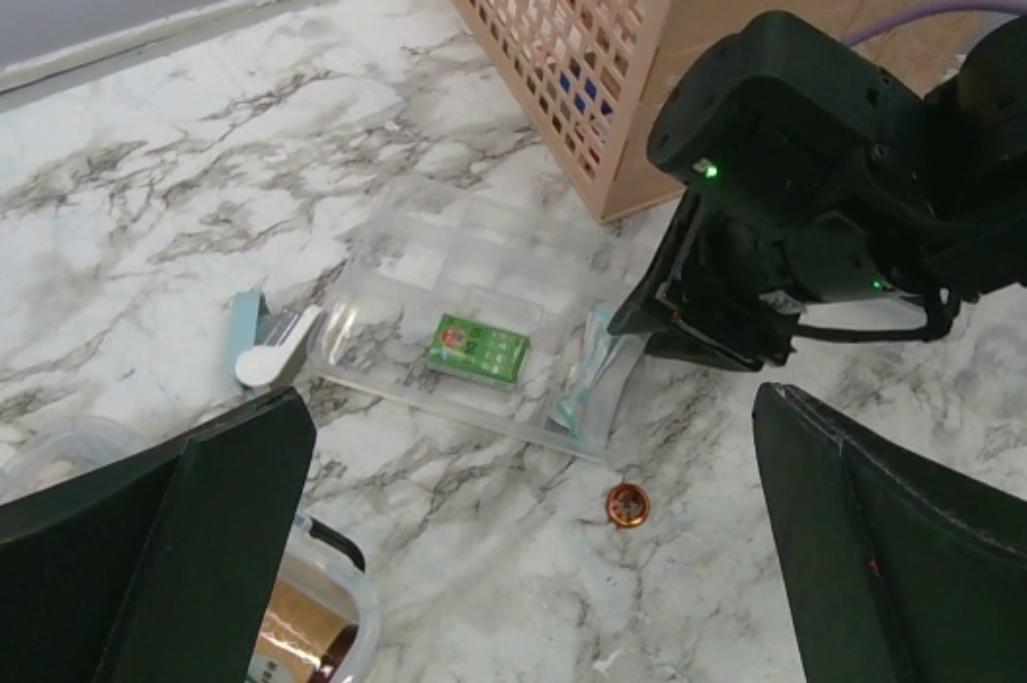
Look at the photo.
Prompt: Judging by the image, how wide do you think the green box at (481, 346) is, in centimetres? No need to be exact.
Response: approx. 4 cm

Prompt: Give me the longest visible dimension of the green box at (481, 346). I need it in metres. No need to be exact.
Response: approx. 0.06 m

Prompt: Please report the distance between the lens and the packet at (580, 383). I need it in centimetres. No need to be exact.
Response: approx. 49 cm

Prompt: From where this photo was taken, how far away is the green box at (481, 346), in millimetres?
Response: approx. 471 mm

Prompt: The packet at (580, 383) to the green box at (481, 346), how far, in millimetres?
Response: approx. 68 mm

